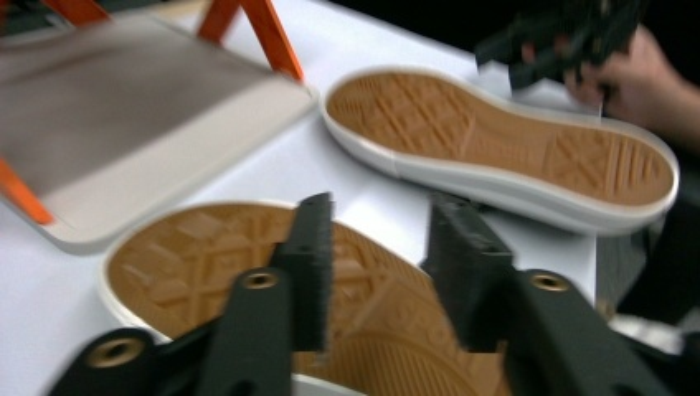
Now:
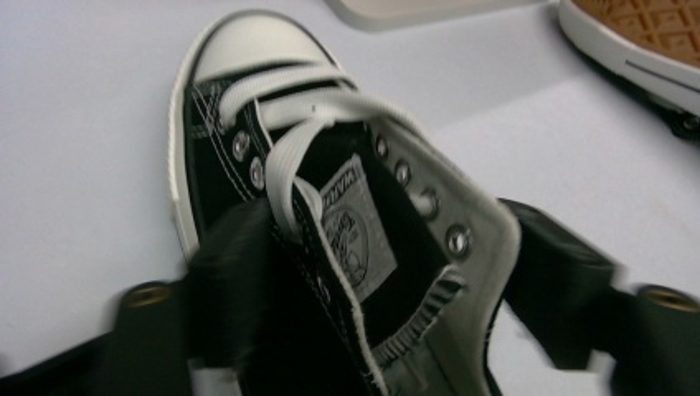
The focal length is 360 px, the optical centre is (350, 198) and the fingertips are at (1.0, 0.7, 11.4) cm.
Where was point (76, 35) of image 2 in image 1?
out of view
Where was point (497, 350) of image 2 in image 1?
out of view
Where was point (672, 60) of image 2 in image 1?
[429, 160]
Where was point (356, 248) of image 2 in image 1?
out of view
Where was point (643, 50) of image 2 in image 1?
[402, 157]
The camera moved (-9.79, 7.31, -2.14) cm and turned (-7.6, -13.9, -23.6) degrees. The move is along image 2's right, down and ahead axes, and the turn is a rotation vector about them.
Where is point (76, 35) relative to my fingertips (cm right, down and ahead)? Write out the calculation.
Match in image 1: out of view, so can't triangulate
Depth by eye ≈ 19.6 cm
Right of the camera ≈ -15.1 cm
Down from the camera ≈ -9.0 cm
From the fingertips = (right, down, depth) - fingertips = (-15.1, -9.0, 19.6) - (1.0, 0.7, 11.4) = (-16.1, -9.7, 8.2) cm
Would closing now pinch that exact spot? no
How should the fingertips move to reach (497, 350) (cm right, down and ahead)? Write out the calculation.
Match in image 1: out of view, so can't triangulate
Depth by eye ≈ 15.4 cm
Right of the camera = (x - centre x) · depth / focal length = (497 - 350) · 15.4 / 360 = 6.3 cm
Down from the camera = (y - centre y) · depth / focal length = (350 - 198) · 15.4 / 360 = 6.5 cm
From the fingertips = (right, down, depth) - fingertips = (6.3, 6.5, 15.4) - (1.0, 0.7, 11.4) = (5.3, 5.8, 4.0) cm
Would closing now pinch that exact spot? no
